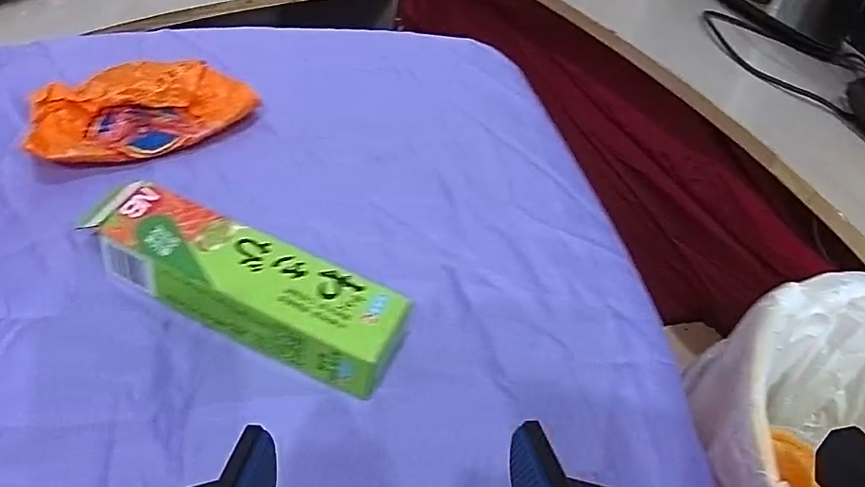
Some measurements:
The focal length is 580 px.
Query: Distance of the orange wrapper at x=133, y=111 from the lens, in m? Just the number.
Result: 0.334
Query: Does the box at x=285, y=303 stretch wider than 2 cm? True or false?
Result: True
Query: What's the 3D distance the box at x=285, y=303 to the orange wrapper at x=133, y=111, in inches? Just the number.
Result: 7.7
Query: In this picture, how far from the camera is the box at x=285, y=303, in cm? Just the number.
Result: 23.7
